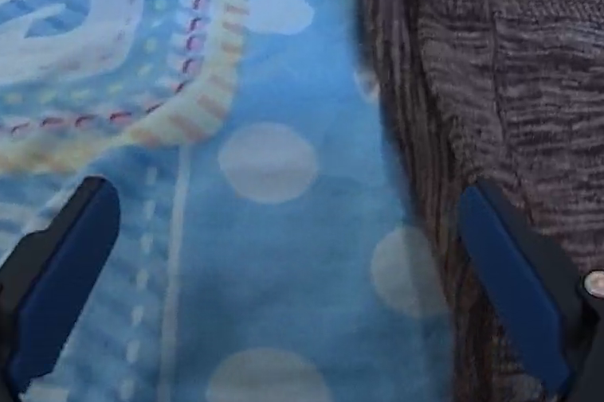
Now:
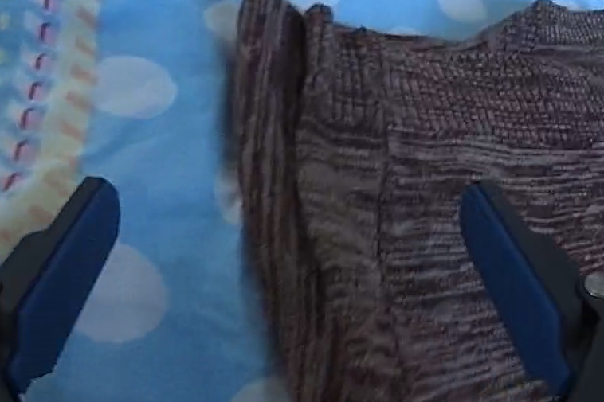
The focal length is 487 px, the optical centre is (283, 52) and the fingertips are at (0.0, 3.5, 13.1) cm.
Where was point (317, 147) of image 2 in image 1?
[434, 30]
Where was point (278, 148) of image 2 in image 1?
[403, 37]
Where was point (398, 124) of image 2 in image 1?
[503, 13]
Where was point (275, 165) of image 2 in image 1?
[402, 50]
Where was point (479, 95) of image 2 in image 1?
out of view
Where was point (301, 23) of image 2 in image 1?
out of view
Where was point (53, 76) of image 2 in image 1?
[209, 12]
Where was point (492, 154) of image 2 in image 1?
[592, 37]
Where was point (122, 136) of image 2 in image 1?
[272, 48]
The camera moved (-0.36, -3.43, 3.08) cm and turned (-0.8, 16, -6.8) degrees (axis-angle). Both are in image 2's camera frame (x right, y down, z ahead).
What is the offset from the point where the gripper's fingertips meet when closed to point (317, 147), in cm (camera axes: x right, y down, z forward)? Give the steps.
In image 1: (434, 30)
Lens distortion: small
With the camera's turn undone = (434, 30) rotated by (0.8, -16, 6.8) degrees = (296, 34)
Shift in y = 34 - 147 = -113 px
Pixels from centre = 34 - 52 = -18 px
Depth = (focal length * move down - pixels from centre * move ahead) / shift = (487 * (-3.43) - (-18) * 3.08) / (-113) = (-1670.41 - (-55.44)) / (-113) = -1614.97 / (-113) = 14.3 cm
Right of the camera = (x - centre x) * depth / focal length = (317 - 283) * 14.3 / 487 = 1.0 cm
Down from the camera = (y - centre y) * depth / focal length = (147 - 52) * 14.3 / 487 = 2.8 cm
Offset = (right, down, depth) - fingertips = (1.0, 2.8, 14.3) - (0.0, 3.5, 13.1) = (1.0, -0.7, 1.2) cm
Is that point where the fingertips would close? maybe
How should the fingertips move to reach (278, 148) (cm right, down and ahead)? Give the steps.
In image 1: (403, 37)
Lens distortion: small
With the camera's turn undone = (403, 37) rotated by (0.8, -16, 6.8) degrees = (266, 37)
Shift in y = 37 - 148 = -111 px
Pixels from centre = 37 - 52 = -15 px
Depth = (focal length * move down - pixels from centre * move ahead) / shift = (487 * (-3.43) - (-15) * 3.08) / (-111) = (-1670.41 - (-46.2)) / (-111) = -1624.21 / (-111) = 14.6 cm
Right of the camera = (x - centre x) * depth / focal length = (278 - 283) * 14.6 / 487 = -0.1 cm
Down from the camera = (y - centre y) * depth / focal length = (148 - 52) * 14.6 / 487 = 2.9 cm
Offset = (right, down, depth) - fingertips = (-0.1, 2.9, 14.6) - (0.0, 3.5, 13.1) = (-0.1, -0.6, 1.5) cm
Is that point where the fingertips would close? no
